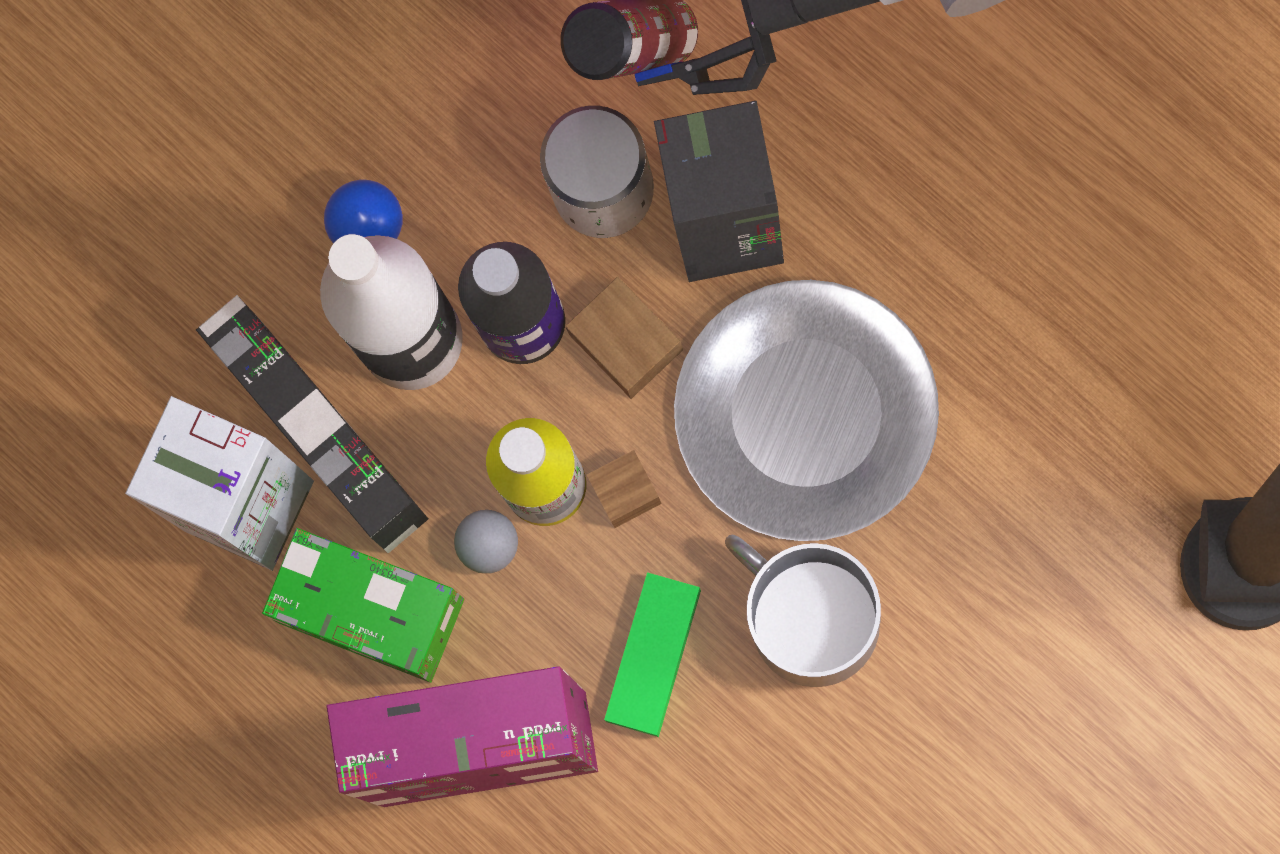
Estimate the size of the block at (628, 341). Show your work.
True size ≈ 7.1 cm
Edges: (590, 302), (658, 372)
Size in pixels = sqrt((658 - 590)^2 + (372 - 302)^2) = 98 px
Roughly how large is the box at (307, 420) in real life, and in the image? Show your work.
True size ≈ 20.8 cm
Edges: (216, 312), (406, 536)
Size in pixels = sqrt((406 - 216)^2 + (536 - 312)^2) = 294 px
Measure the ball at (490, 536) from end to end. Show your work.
True size ≈ 4.5 cm
Edges: (463, 563), (508, 519)
Size in pixels = sqrt((508 - 463)^2 + (563 - 519)^2) = 63 px
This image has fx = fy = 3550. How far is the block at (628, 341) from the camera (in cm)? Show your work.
Distance = focal length * true size / size in pixels = 3550 * 7.1 / 98 = 257.2 cm
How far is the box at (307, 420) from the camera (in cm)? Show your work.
Distance = focal length * true size / size in pixels = 3550 * 20.8 / 294 = 251.2 cm
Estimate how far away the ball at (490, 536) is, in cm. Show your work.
Distance = focal length * true size / size in pixels = 3550 * 4.5 / 63 = 253.6 cm
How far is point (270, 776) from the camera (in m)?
2.541
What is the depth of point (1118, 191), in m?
2.567
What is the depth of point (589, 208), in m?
2.480
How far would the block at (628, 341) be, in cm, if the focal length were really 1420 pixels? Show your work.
Distance = focal length * true size / size in pixels = 1420 * 7.1 / 98 = 102.9 cm
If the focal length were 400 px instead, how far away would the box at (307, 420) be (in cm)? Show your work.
Distance = focal length * true size / size in pixels = 400 * 20.8 / 294 = 28.3 cm
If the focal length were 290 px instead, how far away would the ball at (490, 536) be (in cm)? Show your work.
Distance = focal length * true size / size in pixels = 290 * 4.5 / 63 = 20.7 cm
